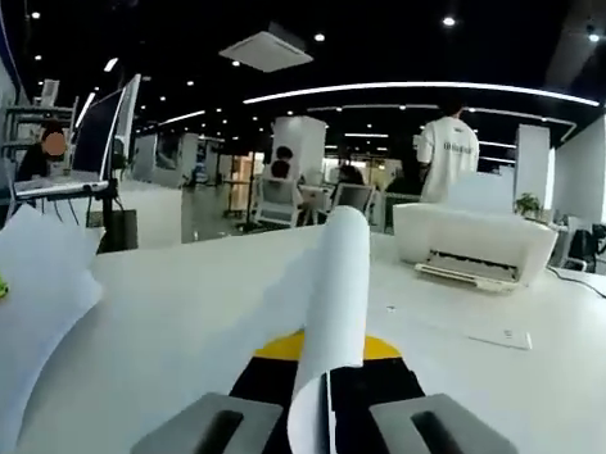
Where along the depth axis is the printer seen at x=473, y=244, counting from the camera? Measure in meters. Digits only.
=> 0.56
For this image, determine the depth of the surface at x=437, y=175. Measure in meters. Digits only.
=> 1.59
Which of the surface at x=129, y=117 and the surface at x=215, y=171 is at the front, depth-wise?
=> surface at x=129, y=117
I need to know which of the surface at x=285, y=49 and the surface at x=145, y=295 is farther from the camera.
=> surface at x=285, y=49
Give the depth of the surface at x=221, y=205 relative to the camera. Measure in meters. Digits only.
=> 5.18
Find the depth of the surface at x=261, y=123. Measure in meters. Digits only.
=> 5.25
